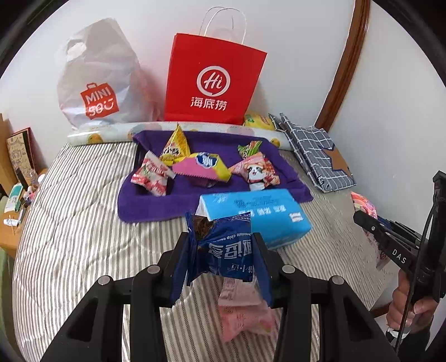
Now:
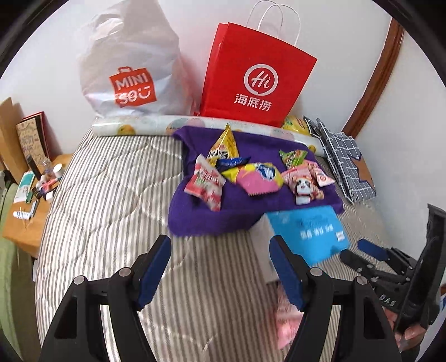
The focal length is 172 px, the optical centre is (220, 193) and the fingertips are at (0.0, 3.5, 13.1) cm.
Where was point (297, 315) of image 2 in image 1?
[245, 304]
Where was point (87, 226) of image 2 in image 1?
[56, 217]
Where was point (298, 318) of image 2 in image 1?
[247, 308]
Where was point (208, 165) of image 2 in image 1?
[156, 160]
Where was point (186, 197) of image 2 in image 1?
[132, 186]
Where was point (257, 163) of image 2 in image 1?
[199, 153]
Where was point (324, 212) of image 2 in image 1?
[276, 193]
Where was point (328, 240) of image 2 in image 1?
[278, 220]
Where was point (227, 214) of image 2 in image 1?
[168, 199]
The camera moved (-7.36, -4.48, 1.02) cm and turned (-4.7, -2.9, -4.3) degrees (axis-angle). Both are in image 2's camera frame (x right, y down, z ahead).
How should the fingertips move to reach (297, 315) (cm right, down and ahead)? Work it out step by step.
In image 1: (245, 304)
Lens distortion: too large to triangulate
Depth ≈ 16.6 cm
Right of the camera ≈ 10.1 cm
Down from the camera ≈ 16.0 cm
Offset = (right, down, depth) − fingertips = (10.1, 16.0, 16.6) − (0.0, 3.5, 13.1) = (10.1, 12.5, 3.5) cm
If I closed now, would that point be between the fingertips? no
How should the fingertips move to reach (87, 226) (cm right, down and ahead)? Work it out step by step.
In image 1: (56, 217)
Lens distortion: too large to triangulate
Depth ≈ 19.5 cm
Right of the camera ≈ -19.8 cm
Down from the camera ≈ 4.9 cm
Offset = (right, down, depth) − fingertips = (-19.8, 4.9, 19.5) − (0.0, 3.5, 13.1) = (-19.8, 1.4, 6.4) cm
If I closed now, would that point be between the fingertips? no
